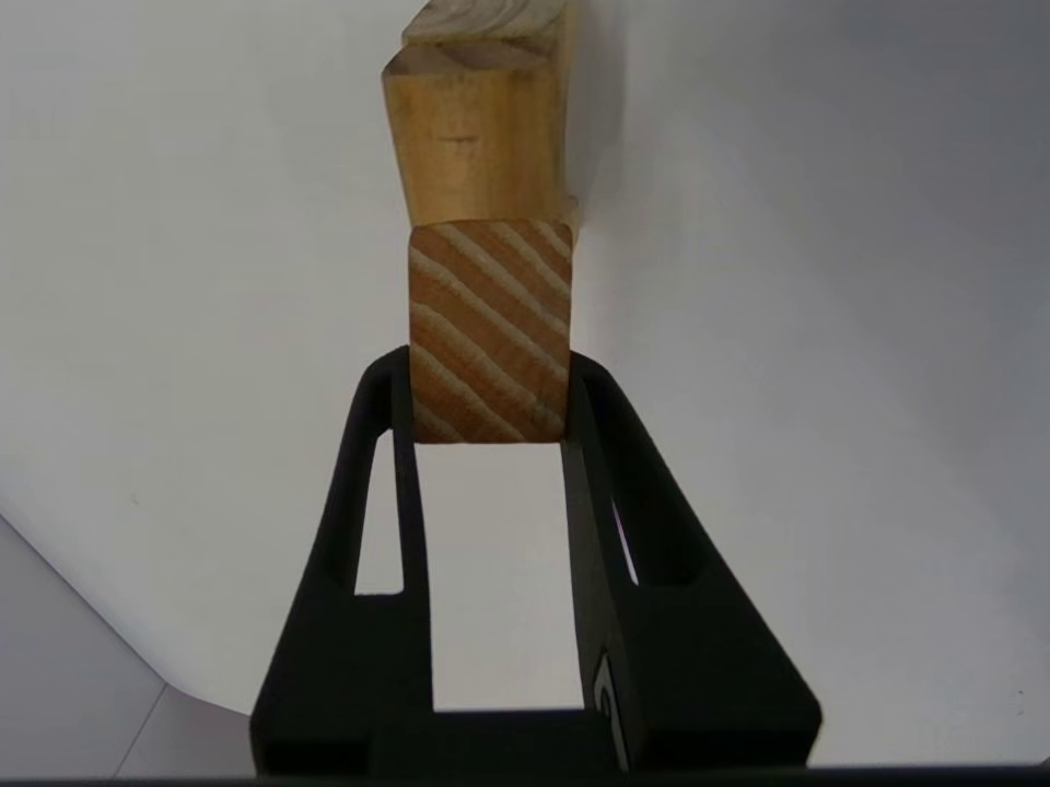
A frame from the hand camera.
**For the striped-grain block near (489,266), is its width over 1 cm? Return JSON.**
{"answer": true}

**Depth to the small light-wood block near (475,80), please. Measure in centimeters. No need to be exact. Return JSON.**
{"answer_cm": 12}

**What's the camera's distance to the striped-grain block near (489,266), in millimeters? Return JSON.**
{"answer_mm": 105}

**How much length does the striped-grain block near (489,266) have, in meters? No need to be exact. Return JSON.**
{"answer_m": 0.03}

